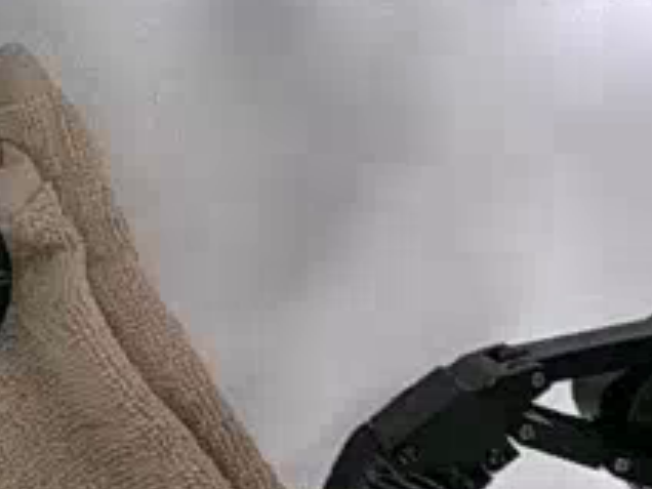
Verify: the towel at (32, 475) has smaller depth from the camera than point (247, 69).
Yep
Could you estimate how far point (493, 435) is from the camera? Give it in metres. Leave out the unit.
0.190
which one closer to camera, point (349, 324) or point (456, 398)?
point (456, 398)
How far back from the lens is point (318, 216)? Give it in metres. Leave out the unit.
0.278
What's the distance to point (379, 149) from the camera position? Give it in metres. Leave out the unit.
0.302
